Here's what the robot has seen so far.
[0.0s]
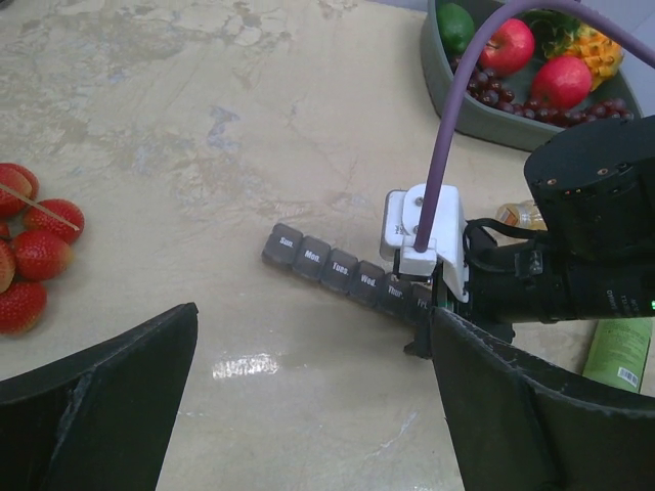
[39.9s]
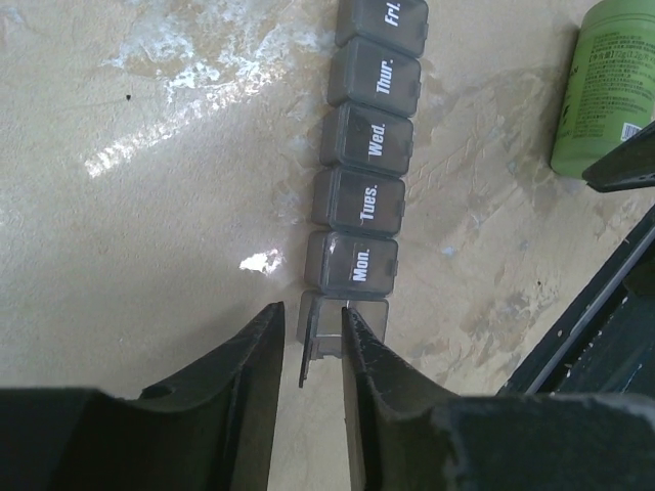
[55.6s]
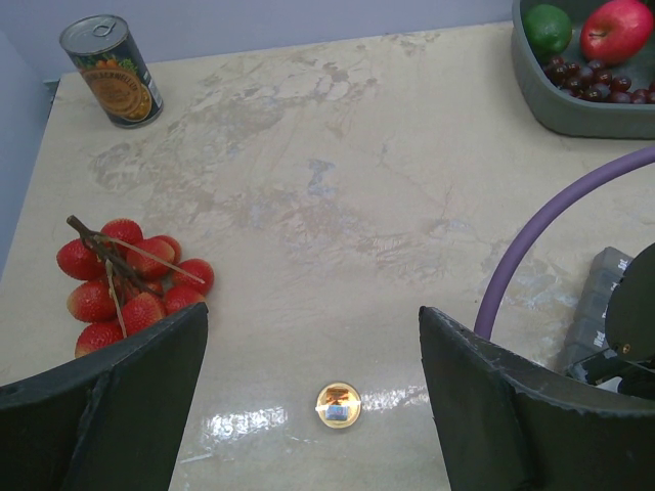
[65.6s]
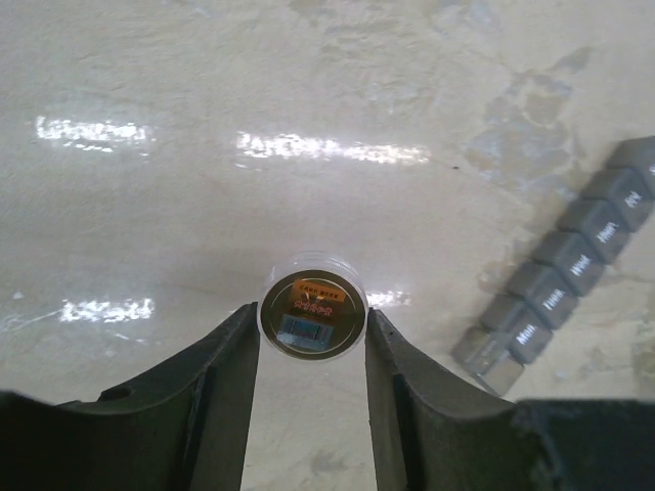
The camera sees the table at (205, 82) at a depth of 0.195 metres.
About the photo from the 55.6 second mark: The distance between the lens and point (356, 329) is 0.375 metres.
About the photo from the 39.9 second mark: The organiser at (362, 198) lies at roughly 0.178 metres from the camera.
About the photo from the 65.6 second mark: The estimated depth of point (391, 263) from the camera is 0.239 metres.
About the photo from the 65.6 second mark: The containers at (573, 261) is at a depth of 0.251 metres.
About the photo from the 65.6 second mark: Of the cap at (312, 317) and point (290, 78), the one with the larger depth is point (290, 78).
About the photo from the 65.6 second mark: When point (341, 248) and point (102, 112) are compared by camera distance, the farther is point (341, 248).
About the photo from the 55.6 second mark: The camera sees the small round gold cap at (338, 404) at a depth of 0.331 metres.
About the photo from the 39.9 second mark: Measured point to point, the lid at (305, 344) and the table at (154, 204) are 0.088 metres apart.
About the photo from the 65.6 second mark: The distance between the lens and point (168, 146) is 0.194 metres.
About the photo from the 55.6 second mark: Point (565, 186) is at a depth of 0.454 metres.
